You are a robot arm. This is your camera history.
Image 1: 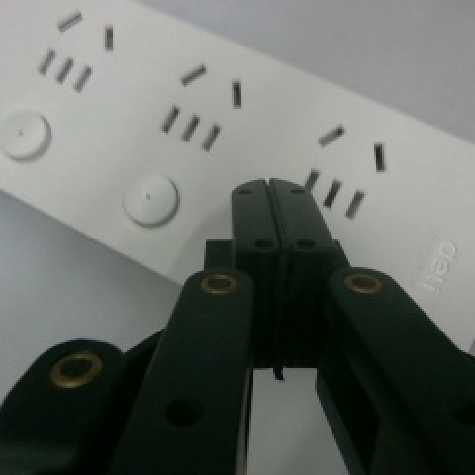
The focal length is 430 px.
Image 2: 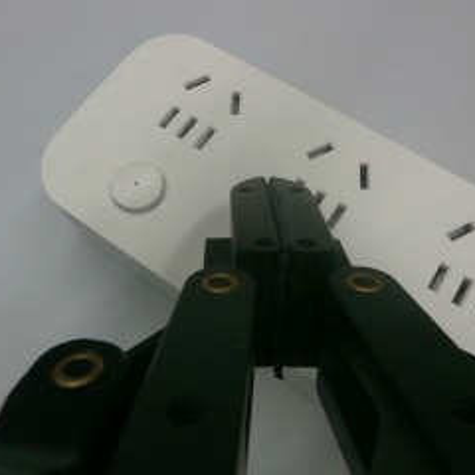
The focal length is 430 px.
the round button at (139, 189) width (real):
15 mm
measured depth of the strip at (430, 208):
112 mm
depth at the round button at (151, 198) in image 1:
113 mm
